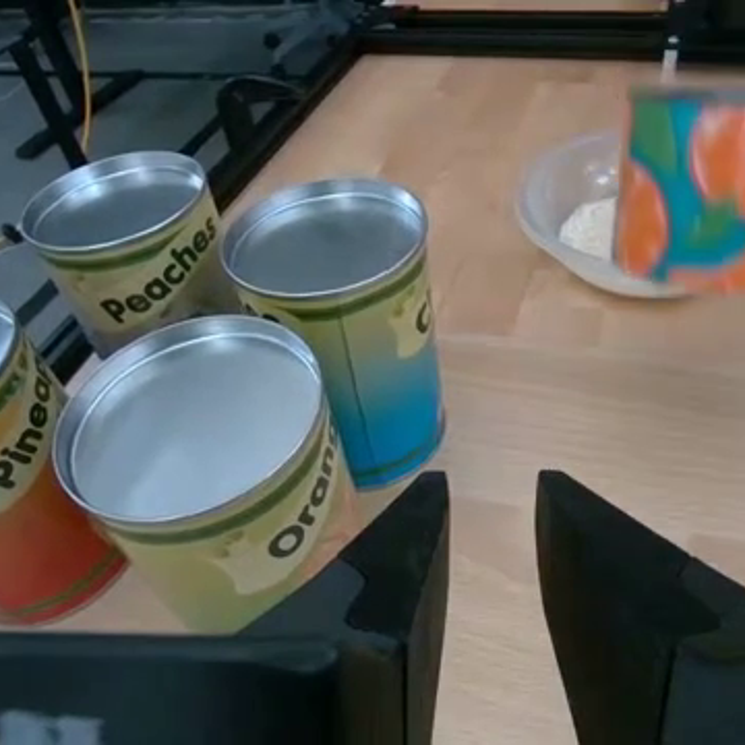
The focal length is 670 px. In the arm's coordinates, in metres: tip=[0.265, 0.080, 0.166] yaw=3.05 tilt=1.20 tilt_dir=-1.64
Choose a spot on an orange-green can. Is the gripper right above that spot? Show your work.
Orange-green can: at (717, 187)
Where the gripper would land: below the picture
Gap right in the picture ~ 0.077 m
Gap up in the picture ~ 0.120 m
Picture right, in the arm's axes = (cos(yaw), sin(yaw)) = (cos(3.05), sin(3.05)) = (-0.996, 0.091)
Picture up, in the arm's axes = (-sin(yaw), cos(yaw)) = (-0.091, -0.996)
Move = gap right * picture right + gap up * picture up = 0.077 * (-0.996, 0.091) + 0.120 * (-0.091, -0.996) = (-0.088, -0.113) m
New position = tip + move = (0.265, 0.080) + (-0.088, -0.113) = (0.177, -0.033) m
Distance to move = sqrt((-0.088)**2 + (-0.113)**2) = 0.143 m
Lined up (within 0.02 m)? 0.143 >= 0.02, so no
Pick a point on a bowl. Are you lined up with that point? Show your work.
Bowl: at (588, 214)
Where the gripper would land: below the picture
Gap right in the picture ~ 0.089 m
Gap up in the picture ~ 0.333 m
Picture right, in the arm's axes = (cos(yaw), sin(yaw)) = (cos(3.05), sin(3.05)) = (-0.996, 0.091)
Picture up, in the arm's axes = (-sin(yaw), cos(yaw)) = (-0.091, -0.996)
Move = gap right * picture right + gap up * picture up = 0.089 * (-0.996, 0.091) + 0.333 * (-0.091, -0.996) = (-0.119, -0.324) m
New position = tip + move = (0.265, 0.080) + (-0.119, -0.324) = (0.146, -0.244) m
Distance to move = sqrt((-0.119)**2 + (-0.324)**2) = 0.345 m
Lined up (within 0.02 m)? 0.345 >= 0.02, so no
